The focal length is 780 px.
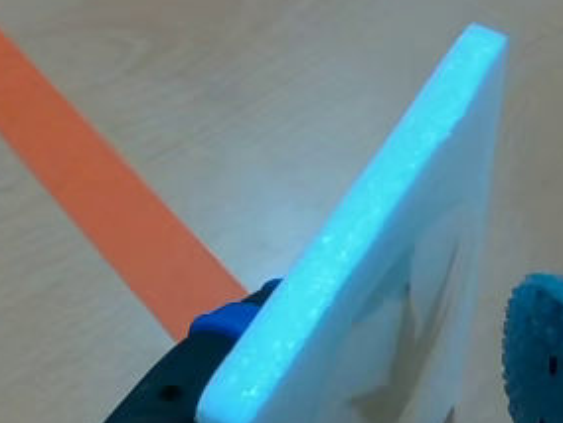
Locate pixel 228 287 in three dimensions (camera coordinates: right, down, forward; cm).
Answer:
(-1.2, 1.8, 18.0)

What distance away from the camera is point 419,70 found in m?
0.225

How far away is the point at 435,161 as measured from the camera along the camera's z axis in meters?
0.090

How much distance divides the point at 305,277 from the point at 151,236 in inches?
4.52

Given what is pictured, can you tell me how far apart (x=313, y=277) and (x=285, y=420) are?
0.049 ft

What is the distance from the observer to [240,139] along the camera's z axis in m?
0.209

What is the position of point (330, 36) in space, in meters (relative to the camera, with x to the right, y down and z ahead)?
(0.015, -0.052, 0.235)

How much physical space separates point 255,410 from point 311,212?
12.2 centimetres

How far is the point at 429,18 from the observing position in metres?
0.239

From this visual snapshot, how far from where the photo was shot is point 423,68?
225 mm

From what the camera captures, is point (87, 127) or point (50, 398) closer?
point (50, 398)

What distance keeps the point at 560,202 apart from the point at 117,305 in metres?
0.111

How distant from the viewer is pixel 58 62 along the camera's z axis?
230 mm

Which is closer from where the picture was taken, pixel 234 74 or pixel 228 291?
pixel 228 291

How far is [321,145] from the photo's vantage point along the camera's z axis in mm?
207

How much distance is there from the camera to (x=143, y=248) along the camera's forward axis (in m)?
0.188

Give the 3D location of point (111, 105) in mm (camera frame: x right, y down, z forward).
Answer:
(-45, -28, 219)

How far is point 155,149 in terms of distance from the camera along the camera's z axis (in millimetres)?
208

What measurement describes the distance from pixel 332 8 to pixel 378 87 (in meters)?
0.037

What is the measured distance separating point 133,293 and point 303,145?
0.197 ft

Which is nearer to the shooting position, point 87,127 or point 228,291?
point 228,291
